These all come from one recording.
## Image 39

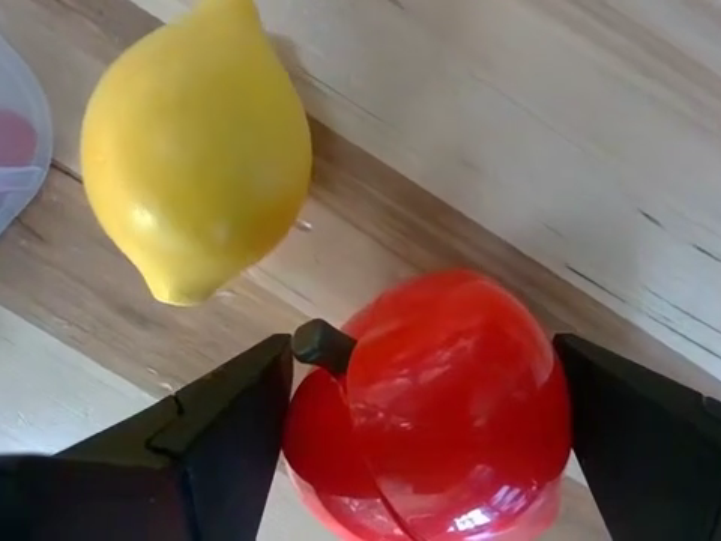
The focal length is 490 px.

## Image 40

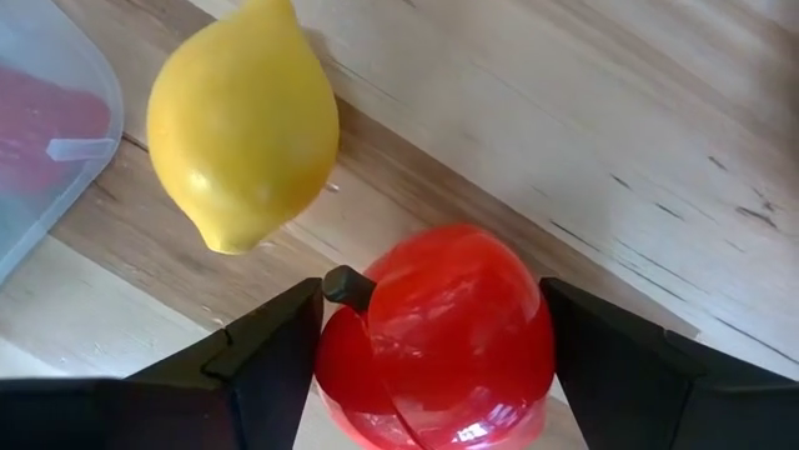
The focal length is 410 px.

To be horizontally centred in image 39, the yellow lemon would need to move right.
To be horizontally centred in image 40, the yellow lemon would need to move right.
